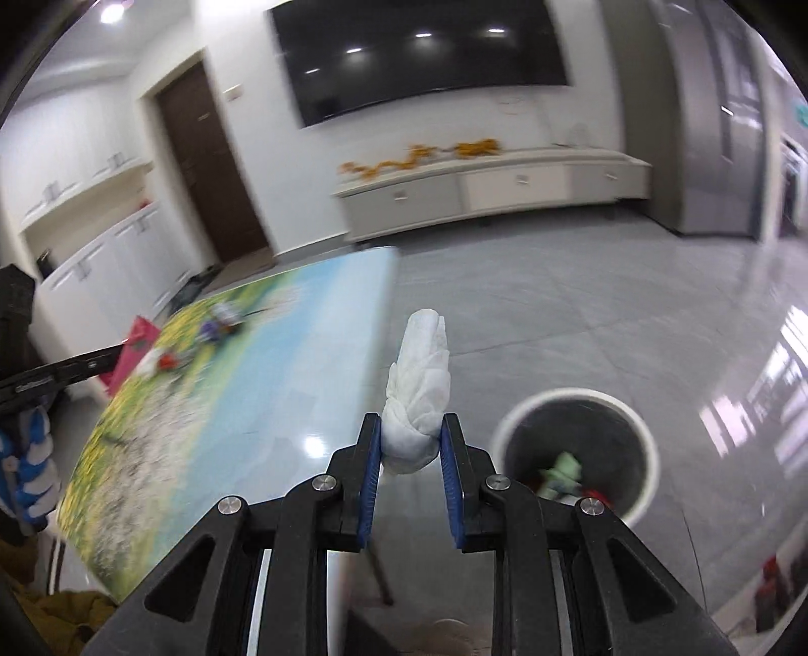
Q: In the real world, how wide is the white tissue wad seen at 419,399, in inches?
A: Probably around 1.0 in.
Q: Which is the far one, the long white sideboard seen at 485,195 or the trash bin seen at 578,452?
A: The long white sideboard, I'd say.
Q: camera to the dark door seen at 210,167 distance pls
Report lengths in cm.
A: Looks like 196.5 cm.
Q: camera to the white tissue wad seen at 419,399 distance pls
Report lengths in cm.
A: Estimated at 11.2 cm.
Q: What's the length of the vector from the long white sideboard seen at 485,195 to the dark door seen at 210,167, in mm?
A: About 2317 mm, straight-line.
